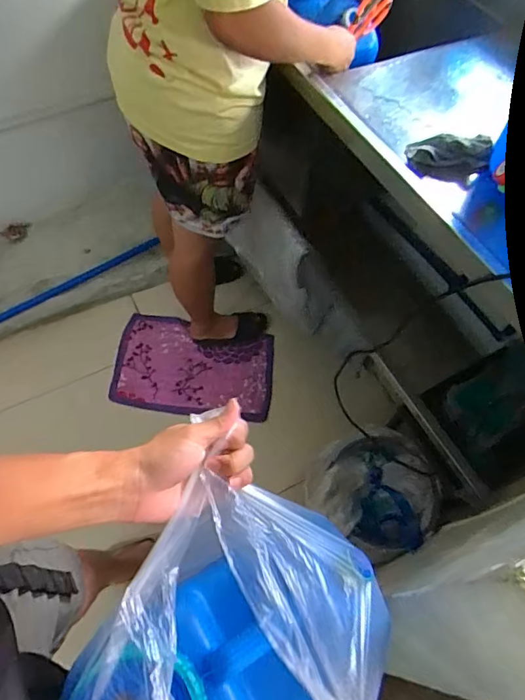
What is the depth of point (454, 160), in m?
0.760
